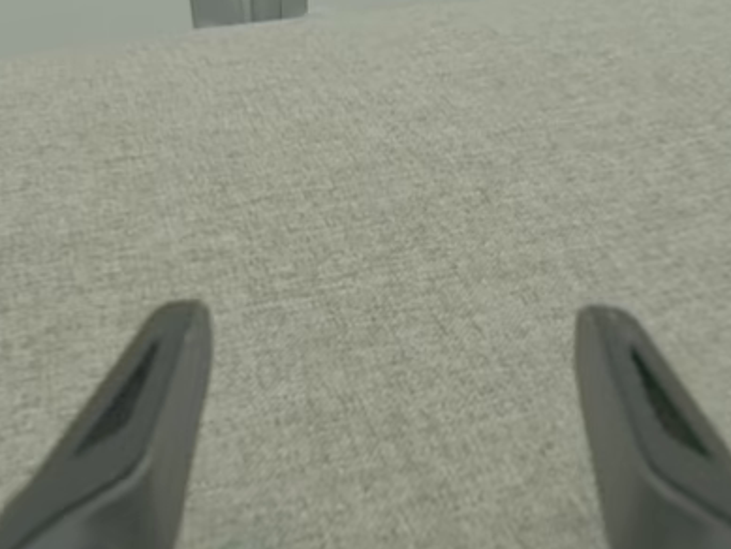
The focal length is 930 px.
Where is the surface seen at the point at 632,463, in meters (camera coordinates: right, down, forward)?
(0.025, 0.017, 0.085)

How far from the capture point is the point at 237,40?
10.44 inches

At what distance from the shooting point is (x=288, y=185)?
195mm

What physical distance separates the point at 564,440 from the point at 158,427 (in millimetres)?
73

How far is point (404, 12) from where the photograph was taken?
27.7cm

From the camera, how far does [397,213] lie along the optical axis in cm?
18.6

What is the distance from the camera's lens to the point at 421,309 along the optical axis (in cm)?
16.2

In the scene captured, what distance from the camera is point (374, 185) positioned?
0.639ft

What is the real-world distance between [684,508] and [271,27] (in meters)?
0.22

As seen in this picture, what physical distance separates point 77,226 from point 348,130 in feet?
0.22

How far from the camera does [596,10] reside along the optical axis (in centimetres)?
27.5

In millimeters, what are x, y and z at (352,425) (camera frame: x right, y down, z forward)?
(-2, 23, 140)

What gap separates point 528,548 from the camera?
123 millimetres

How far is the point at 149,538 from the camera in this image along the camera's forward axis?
82 millimetres

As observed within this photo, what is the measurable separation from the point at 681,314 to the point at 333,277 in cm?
6.2

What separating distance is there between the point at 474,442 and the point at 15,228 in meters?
0.10

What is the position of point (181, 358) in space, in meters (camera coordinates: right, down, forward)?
(-0.018, 0.008, 0.094)
